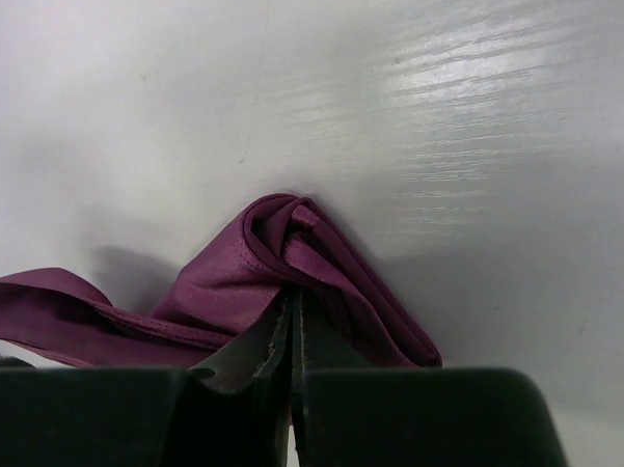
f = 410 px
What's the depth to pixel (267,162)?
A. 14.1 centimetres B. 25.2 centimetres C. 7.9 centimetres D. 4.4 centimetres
A
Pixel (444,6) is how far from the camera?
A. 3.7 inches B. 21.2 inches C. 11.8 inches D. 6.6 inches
A
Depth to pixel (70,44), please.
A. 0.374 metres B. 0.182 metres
B
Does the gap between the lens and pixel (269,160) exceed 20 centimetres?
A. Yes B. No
B
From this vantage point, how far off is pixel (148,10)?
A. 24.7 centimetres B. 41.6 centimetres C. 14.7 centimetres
C
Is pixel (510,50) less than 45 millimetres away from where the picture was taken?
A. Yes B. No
B
